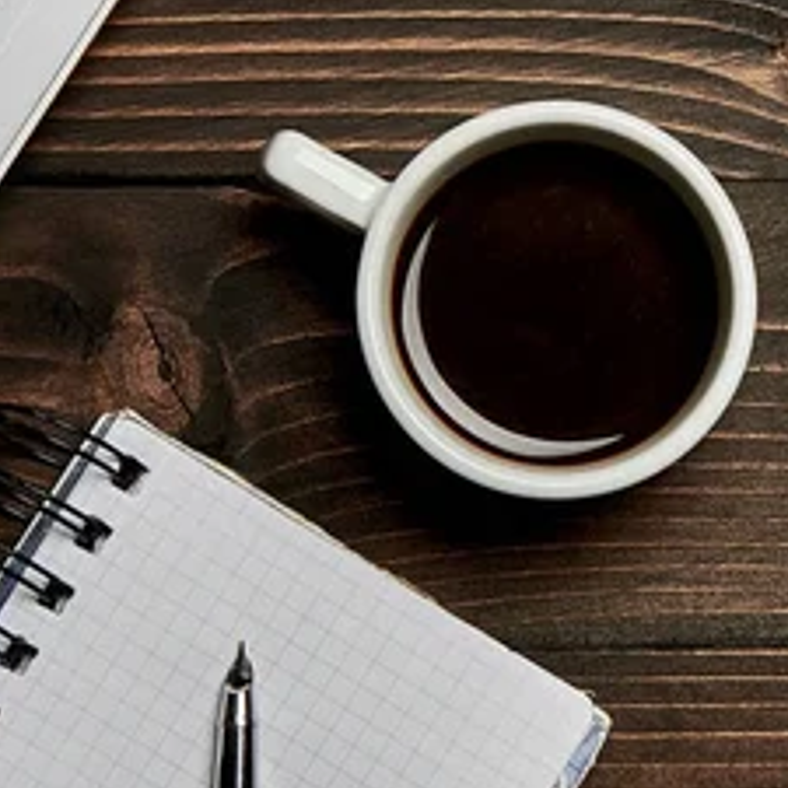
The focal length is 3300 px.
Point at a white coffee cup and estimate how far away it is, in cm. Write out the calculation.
Location: (432, 176)
Endpoints: (264, 148), (737, 383)
Span in pixels = sqrt((737 - 264)**2 + (383 - 148)**2) = 528 px
Actual span ~ 9.3 cm
Distance = focal length * actual span / span in pixels = 3300 * 9.3 / 528 = 58.1 cm
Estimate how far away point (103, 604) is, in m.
0.587
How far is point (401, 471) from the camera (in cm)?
60.6
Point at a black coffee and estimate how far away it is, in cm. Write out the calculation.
Location: (558, 302)
Endpoints: (397, 267), (712, 337)
Span in pixels = sqrt((712 - 397)**2 + (337 - 267)**2) = 323 px
Actual span ~ 5.8 cm
Distance = focal length * actual span / span in pixels = 3300 * 5.8 / 323 = 59.3 cm
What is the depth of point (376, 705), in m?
0.590
